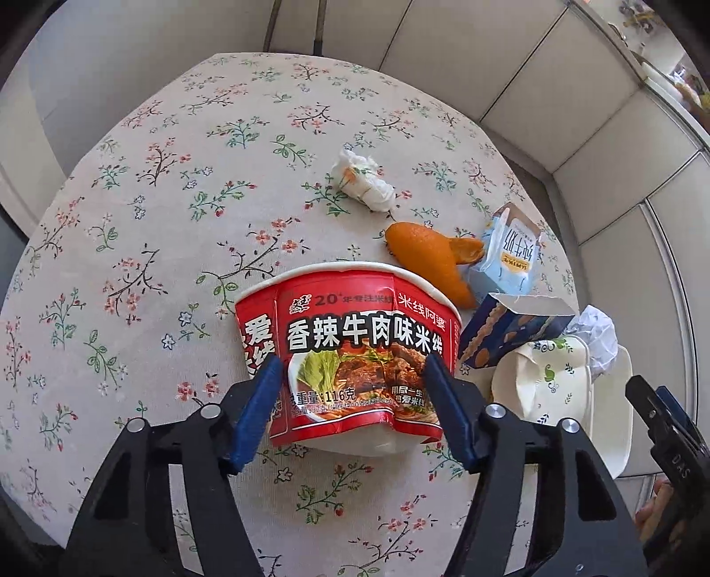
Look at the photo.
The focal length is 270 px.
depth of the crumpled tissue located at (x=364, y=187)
195 mm
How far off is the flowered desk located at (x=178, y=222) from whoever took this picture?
163 mm
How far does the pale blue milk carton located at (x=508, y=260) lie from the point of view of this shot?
210 mm
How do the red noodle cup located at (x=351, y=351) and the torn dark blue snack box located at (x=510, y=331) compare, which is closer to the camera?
The red noodle cup
